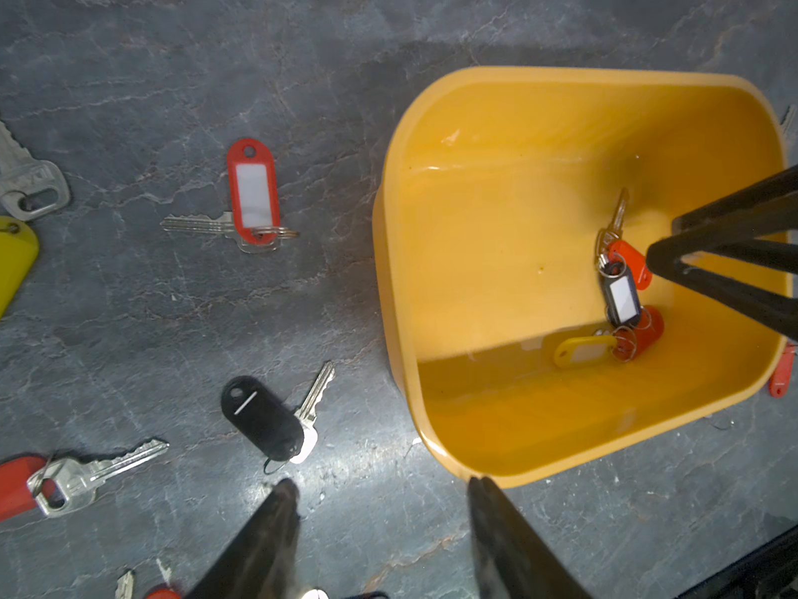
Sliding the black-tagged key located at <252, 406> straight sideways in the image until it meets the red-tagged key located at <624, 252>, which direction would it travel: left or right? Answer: Right.
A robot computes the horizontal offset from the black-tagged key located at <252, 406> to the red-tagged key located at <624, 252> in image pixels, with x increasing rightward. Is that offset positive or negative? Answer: Positive.
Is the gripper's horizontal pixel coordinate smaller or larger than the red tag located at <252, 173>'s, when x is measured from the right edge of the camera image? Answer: Smaller.
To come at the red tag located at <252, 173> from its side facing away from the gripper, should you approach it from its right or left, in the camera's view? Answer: Left.
